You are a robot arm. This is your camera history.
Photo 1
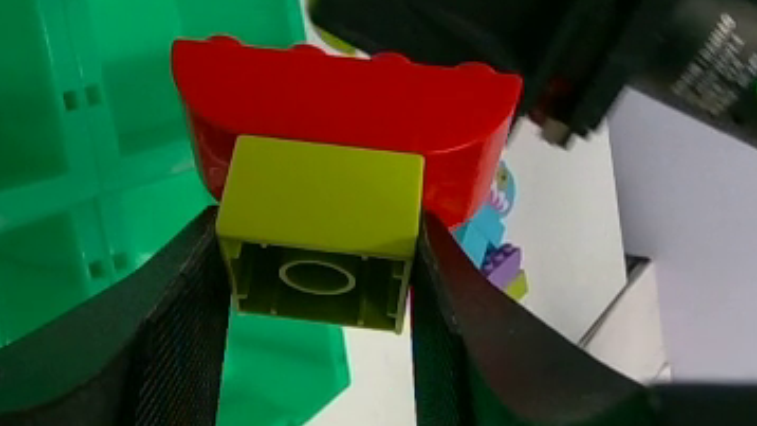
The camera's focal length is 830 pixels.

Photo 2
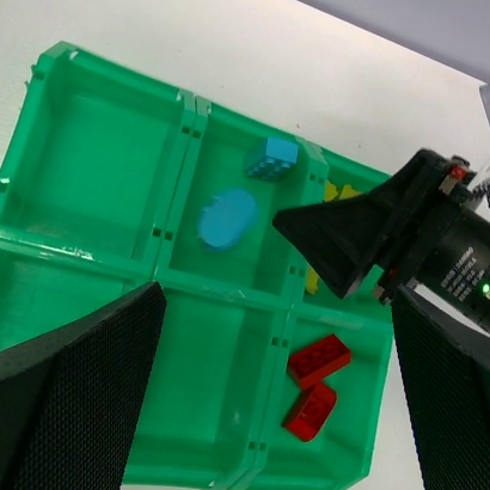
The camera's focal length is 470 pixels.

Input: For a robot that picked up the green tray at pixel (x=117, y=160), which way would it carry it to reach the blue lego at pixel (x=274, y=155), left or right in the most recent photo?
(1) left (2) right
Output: 2
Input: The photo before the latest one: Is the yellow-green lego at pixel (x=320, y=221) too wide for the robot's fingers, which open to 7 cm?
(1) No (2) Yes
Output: 1
